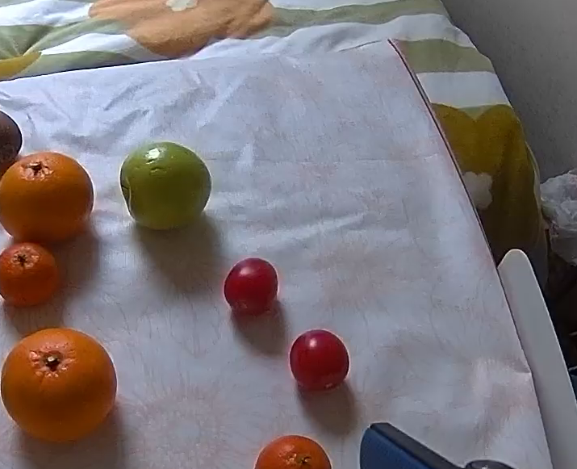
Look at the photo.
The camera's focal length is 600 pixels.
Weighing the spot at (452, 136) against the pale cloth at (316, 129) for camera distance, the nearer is the pale cloth at (316, 129).
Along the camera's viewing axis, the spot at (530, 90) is 103.0 cm out.
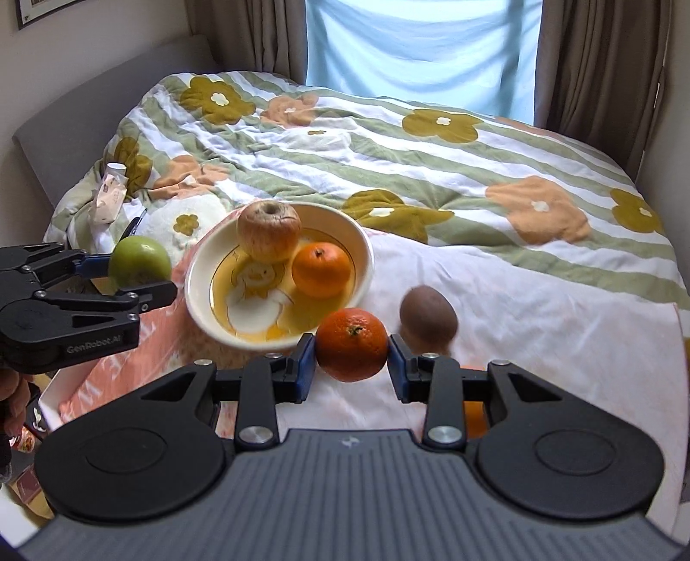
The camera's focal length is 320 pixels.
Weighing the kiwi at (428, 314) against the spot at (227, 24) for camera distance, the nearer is the kiwi at (428, 314).
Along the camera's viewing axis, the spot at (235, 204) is 79.0 cm out.
